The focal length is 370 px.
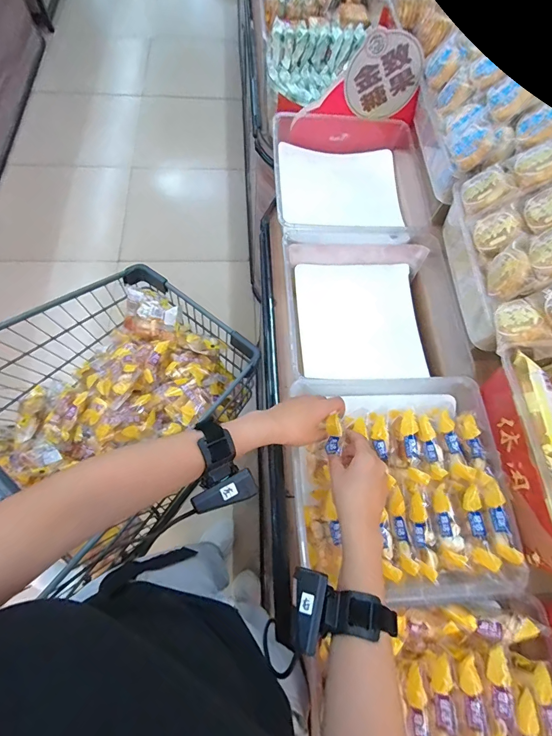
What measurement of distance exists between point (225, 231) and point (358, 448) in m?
1.719

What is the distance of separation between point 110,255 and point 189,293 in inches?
18.52

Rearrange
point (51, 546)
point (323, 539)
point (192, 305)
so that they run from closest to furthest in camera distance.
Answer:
1. point (51, 546)
2. point (323, 539)
3. point (192, 305)

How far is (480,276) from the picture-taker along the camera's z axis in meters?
0.572

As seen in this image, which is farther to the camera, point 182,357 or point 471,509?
point 182,357

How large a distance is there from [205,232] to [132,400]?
140.6cm

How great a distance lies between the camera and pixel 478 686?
430 millimetres

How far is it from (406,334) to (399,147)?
0.576 metres

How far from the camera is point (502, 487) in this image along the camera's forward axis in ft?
1.741

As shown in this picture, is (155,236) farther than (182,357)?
Yes

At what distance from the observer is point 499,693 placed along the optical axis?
1.423 ft

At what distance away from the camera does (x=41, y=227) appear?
1.788m

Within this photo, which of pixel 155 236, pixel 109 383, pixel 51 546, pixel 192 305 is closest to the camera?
pixel 51 546

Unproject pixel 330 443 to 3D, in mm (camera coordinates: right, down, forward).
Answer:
(76, 106, 518)

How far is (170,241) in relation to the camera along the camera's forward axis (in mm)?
1883

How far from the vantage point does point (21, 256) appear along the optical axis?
173.7cm

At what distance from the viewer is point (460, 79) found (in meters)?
0.674

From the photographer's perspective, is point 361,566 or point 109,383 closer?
point 361,566

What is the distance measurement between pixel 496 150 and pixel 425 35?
17.89 inches

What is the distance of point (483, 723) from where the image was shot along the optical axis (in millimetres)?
419

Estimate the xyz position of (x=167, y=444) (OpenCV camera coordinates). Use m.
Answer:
(-0.108, 0.076, 0.371)

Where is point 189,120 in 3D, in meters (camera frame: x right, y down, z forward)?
(-0.439, -1.254, 1.877)

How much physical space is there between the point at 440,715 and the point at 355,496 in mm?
264
